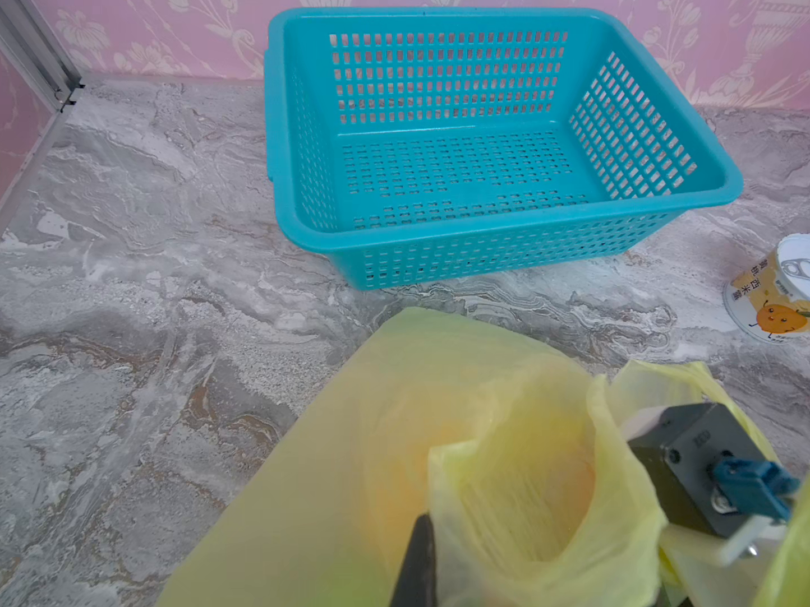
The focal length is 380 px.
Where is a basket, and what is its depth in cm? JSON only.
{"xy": [481, 140], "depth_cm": 44.2}
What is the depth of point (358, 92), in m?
0.395
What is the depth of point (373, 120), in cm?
41.8
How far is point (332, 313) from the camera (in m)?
0.325
